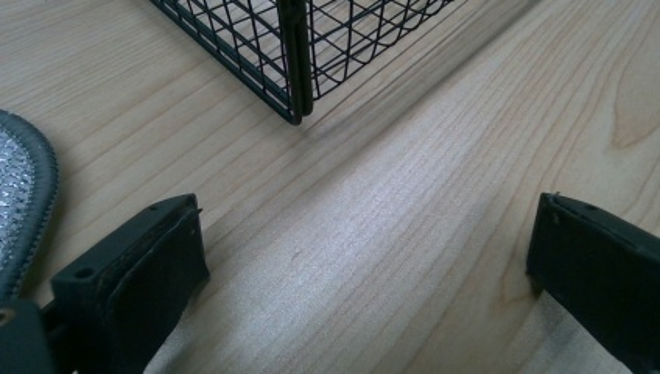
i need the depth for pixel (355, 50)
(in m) 0.135m
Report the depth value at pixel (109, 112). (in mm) 124mm
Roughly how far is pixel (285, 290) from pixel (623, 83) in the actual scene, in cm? 14.5cm
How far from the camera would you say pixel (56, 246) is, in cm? 10.1cm
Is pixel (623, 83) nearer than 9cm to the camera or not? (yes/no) no
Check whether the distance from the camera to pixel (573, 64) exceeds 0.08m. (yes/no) yes
